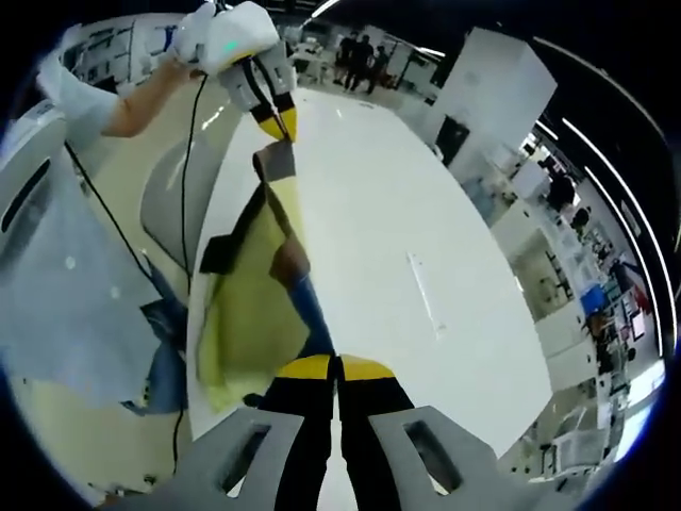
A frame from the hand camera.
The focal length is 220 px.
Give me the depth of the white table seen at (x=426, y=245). Relative to the camera, the white table seen at (x=426, y=245) sits at a depth of 27.6 inches.
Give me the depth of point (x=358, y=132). Relative to the camera, point (x=358, y=132) sits at a depth of 43.5 inches.
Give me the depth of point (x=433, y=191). Relative to the camera, point (x=433, y=191) sits at a depth of 37.4 inches.
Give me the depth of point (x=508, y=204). Relative to the camera, point (x=508, y=204) sits at a depth of 83.7 inches.
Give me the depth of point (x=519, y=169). Relative to the camera, point (x=519, y=169) sits at a depth of 65.0 inches.
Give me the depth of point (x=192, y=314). Relative to the camera, point (x=192, y=314) sits at a depth of 15.0 inches.
